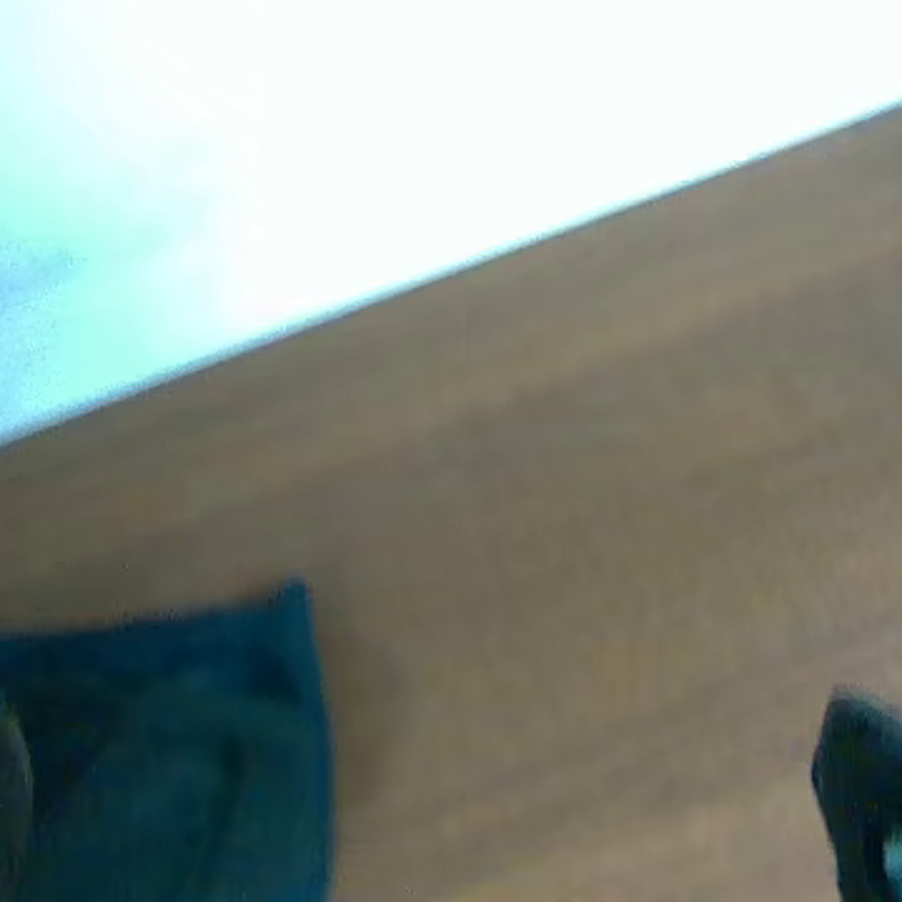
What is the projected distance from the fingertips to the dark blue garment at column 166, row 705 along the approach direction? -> 24.2 centimeters ahead.
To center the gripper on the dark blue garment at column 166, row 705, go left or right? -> For the dark blue garment at column 166, row 705, it's left.
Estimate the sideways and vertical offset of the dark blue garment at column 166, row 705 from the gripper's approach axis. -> The gripper should go 13.3 centimeters left and 22.4 centimeters down.
